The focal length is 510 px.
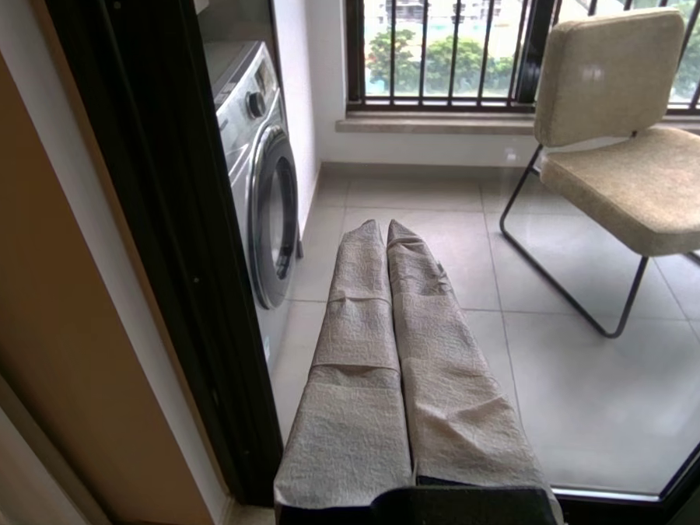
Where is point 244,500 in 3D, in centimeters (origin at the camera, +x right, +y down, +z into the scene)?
(-24.6, 56.0, 115.9)

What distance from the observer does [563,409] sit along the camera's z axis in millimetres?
1386

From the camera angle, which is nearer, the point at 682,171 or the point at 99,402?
the point at 99,402

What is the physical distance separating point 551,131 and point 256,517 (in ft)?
4.671

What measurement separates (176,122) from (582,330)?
1.417 m

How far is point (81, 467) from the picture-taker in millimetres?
914

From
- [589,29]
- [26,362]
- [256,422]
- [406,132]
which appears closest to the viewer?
[26,362]

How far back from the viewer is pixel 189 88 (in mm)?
596

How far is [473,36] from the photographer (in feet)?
6.497

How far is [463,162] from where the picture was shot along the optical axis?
2.156 m

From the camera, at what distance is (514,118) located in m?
2.059

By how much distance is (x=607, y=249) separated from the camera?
1864 mm

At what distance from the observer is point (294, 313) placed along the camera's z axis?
1.672 m

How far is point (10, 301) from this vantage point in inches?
25.46

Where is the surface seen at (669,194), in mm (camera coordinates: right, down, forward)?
(920, -195, 1457)

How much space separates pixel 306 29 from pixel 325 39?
109 mm

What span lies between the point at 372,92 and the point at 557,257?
40.03 inches

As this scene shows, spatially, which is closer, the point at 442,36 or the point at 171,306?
the point at 171,306

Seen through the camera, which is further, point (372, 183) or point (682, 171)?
point (372, 183)

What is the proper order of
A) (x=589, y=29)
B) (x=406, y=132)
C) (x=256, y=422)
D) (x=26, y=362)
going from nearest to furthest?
1. (x=26, y=362)
2. (x=256, y=422)
3. (x=589, y=29)
4. (x=406, y=132)

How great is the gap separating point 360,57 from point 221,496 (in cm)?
170.1

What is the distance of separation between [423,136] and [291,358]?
3.634ft

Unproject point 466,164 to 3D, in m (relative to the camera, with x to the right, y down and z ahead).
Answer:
(0.496, -0.411, 2.160)
